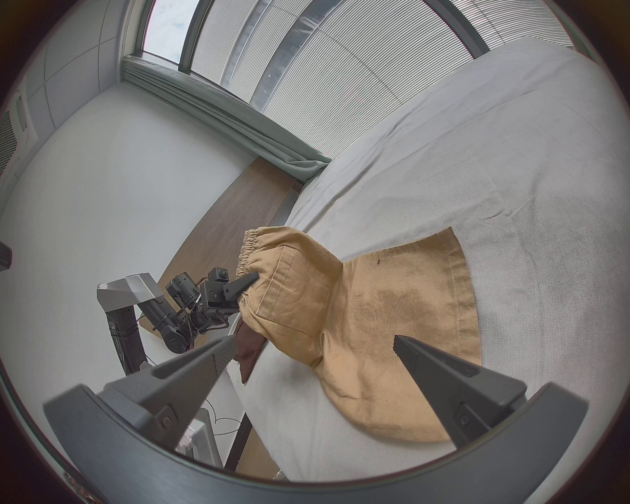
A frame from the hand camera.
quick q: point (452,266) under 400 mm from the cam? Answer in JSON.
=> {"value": true}
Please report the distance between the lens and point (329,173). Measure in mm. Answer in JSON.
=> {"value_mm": 1007}
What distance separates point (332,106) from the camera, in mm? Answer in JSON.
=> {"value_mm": 906}
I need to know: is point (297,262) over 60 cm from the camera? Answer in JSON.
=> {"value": false}
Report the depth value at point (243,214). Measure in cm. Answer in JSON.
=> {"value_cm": 110.0}
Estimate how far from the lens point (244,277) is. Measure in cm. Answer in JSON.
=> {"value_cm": 25.2}
